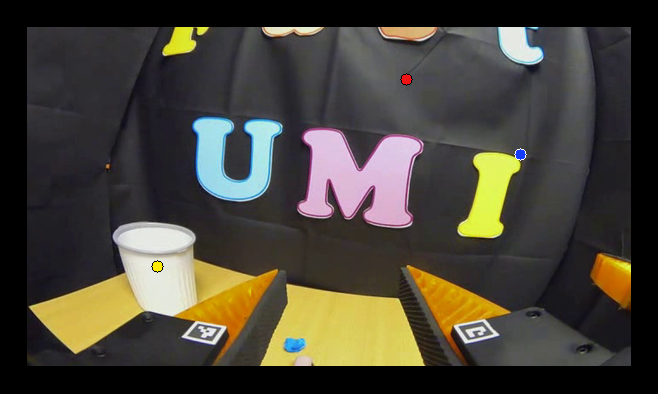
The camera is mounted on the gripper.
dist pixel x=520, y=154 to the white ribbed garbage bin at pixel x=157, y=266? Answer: Approx. 106.0 centimeters
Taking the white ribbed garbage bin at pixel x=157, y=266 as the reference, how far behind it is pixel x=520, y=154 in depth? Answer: Approx. 14.0 centimeters
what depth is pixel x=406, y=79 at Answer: Approx. 74.8 centimeters
